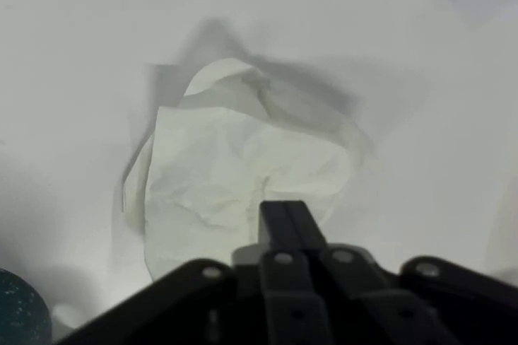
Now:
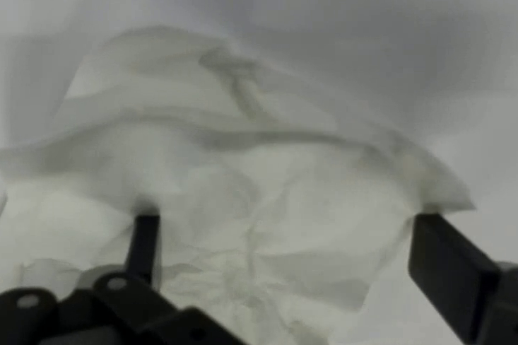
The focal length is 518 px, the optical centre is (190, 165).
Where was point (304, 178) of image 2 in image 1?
[234, 123]
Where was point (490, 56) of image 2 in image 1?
[329, 59]
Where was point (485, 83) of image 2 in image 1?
[329, 74]
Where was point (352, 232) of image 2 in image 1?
[263, 155]
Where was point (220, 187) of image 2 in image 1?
[189, 127]
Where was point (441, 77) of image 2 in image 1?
[305, 70]
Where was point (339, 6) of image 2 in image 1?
[247, 31]
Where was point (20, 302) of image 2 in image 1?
on the gripper
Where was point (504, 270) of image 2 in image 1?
on the gripper
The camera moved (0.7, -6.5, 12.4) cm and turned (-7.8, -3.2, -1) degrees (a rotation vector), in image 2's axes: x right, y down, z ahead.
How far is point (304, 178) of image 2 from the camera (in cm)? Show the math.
Match in image 1: (234, 123)
Lens distortion: small
Corrected for the turn = (234, 123) rotated by (7.8, 3.2, 1) degrees = (266, 51)
Parallax in y = 51 − 178 = -127 px
Pixels from centre = 51 − 165 = -114 px
Depth = (focal length × move down − pixels from centre × move ahead) ÷ parallax = (518 × (-6.5) − (-114) × 12.4) ÷ (-127) = (-3367 − (-1413.6)) ÷ (-127) = -1953.4 ÷ (-127) = 15.4 cm
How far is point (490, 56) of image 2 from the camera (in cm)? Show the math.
Match in image 1: (329, 59)
Lens distortion: small
Corrected for the turn = (329, 59) rotated by (7.8, 3.2, 1) degrees = (369, -17)
Parallax in x = 369 − 490 = -121 px
Pixels from centre = 369 − 190 = 179 px
Depth = (focal length × move right − pixels from centre × move ahead) ÷ parallax = (518 × 0.7 − 179 × 12.4) ÷ (-121) = (362.6 − 2219.6) ÷ (-121) = -1857 ÷ (-121) = 15.3 cm
